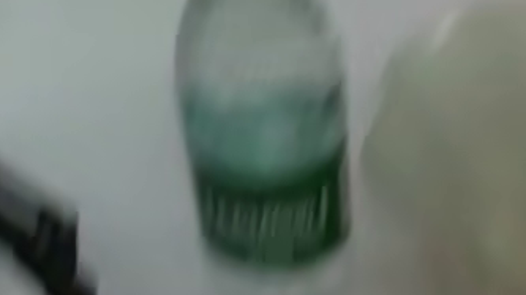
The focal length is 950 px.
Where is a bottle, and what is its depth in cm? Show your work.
Position in the image: (259, 52)
Edge pixels: (179, 95), (341, 86)
Size in pixels = √((341 - 179)² + (95 - 86)²) = 162 px
True size ≈ 5.4 cm
Depth = focal length · true size / size in pixels = 950 · 5.4 / 162 = 31.7 cm
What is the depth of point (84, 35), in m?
0.58
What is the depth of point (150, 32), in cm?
57.6
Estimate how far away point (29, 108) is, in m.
0.53
